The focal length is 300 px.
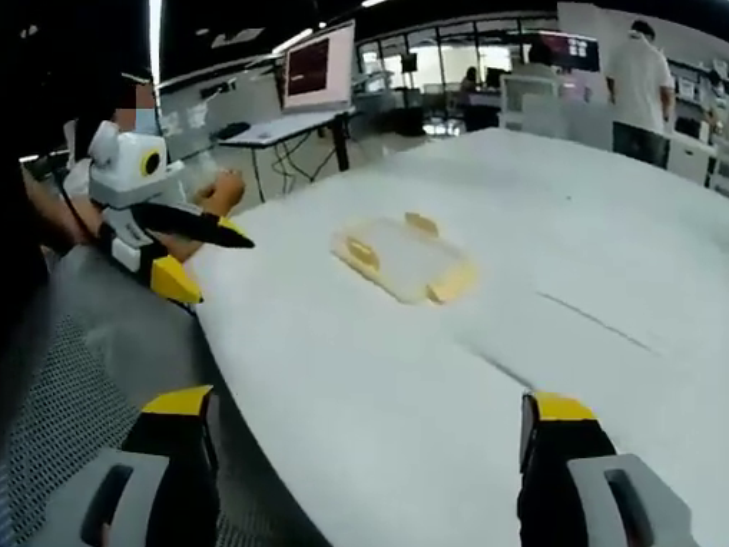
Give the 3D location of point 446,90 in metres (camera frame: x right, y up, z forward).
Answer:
(1.304, 2.878, 4.070)

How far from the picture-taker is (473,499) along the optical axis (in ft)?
0.475

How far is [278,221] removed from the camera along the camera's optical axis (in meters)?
0.533

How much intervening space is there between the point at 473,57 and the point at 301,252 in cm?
533.6

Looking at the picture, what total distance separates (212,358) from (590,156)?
1023 mm

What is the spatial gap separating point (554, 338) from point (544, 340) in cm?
1.1

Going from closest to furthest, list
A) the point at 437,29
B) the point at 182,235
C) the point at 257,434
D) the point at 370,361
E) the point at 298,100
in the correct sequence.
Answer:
1. the point at 257,434
2. the point at 370,361
3. the point at 182,235
4. the point at 298,100
5. the point at 437,29

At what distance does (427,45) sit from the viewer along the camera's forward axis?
13.561 feet

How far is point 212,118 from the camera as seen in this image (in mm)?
4201

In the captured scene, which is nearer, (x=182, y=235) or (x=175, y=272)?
(x=175, y=272)

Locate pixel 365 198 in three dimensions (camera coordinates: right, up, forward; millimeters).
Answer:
(3, 140, 556)

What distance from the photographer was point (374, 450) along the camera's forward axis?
0.615ft

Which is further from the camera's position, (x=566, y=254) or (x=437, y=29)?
(x=437, y=29)

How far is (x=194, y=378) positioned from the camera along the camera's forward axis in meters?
0.265

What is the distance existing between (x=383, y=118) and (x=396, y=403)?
518.2cm

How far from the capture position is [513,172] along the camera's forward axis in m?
0.592

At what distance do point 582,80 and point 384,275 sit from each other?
11.415ft

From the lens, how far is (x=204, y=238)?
0.284 m

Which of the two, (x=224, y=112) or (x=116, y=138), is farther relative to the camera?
(x=224, y=112)

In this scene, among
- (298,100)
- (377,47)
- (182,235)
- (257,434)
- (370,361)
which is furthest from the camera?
(377,47)

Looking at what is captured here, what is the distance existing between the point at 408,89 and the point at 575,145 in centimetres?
441.9

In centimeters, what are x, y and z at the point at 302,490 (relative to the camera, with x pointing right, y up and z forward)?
(-4.1, -14.8, 16.6)

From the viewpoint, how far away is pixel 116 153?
0.192m
